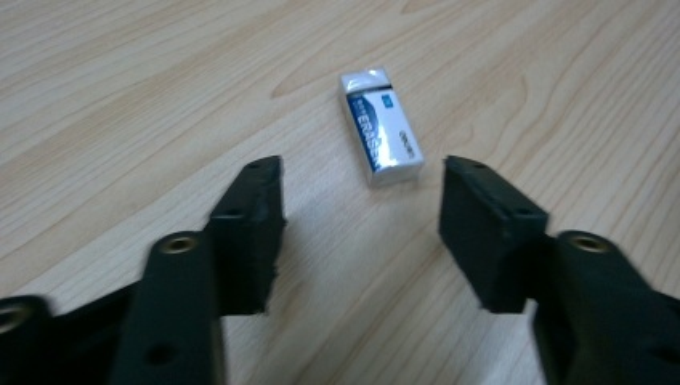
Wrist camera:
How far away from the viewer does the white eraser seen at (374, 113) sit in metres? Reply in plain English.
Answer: The white eraser seen at (374, 113) sits about 0.122 m away.
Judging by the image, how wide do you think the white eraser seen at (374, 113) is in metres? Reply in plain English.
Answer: I'd estimate 0.018 m.
